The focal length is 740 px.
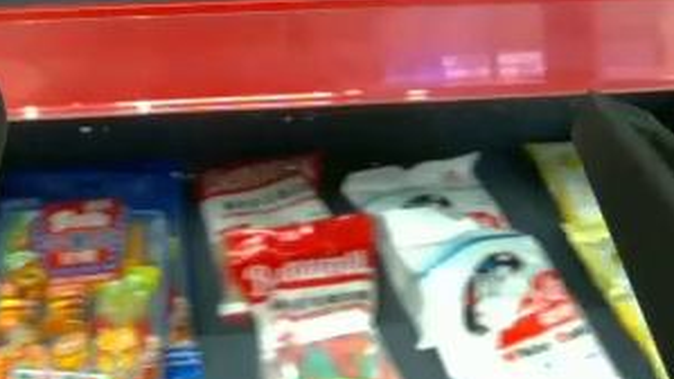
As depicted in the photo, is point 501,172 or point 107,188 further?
point 501,172

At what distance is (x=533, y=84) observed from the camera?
0.28m

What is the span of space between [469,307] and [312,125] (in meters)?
0.22

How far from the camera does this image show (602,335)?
64.3 centimetres

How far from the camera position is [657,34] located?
284 millimetres

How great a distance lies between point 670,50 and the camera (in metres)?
0.29

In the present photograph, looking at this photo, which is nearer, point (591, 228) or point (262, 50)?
point (262, 50)

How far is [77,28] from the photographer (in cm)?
23.9

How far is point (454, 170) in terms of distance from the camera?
71.6cm

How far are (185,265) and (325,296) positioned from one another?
4.81 inches

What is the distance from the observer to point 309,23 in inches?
10.03

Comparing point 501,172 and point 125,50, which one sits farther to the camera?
point 501,172

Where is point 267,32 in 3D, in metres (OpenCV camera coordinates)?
(-0.025, -0.054, 0.253)

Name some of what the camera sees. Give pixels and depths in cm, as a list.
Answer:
- packets (309, 314): 58.7 cm
- red shelf lip (242, 55): 25.4 cm

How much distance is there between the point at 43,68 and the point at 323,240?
401 mm

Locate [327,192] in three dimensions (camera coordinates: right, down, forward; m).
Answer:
(-0.012, 0.003, 0.693)

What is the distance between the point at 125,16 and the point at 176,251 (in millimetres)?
401

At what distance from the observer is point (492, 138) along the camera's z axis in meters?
0.75
